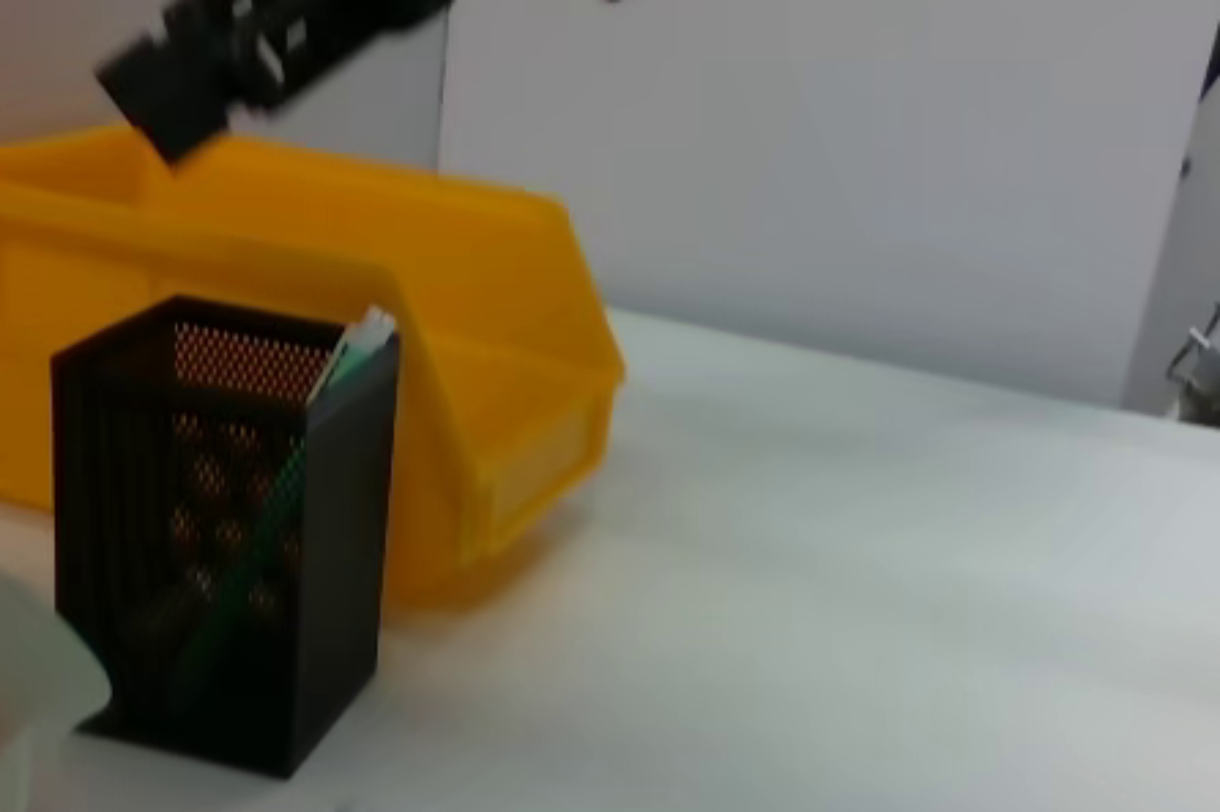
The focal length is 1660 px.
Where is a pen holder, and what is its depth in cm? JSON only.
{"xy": [225, 493], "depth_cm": 42.9}
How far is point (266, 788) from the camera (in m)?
0.454
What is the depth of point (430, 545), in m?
0.537
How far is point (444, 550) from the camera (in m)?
0.536
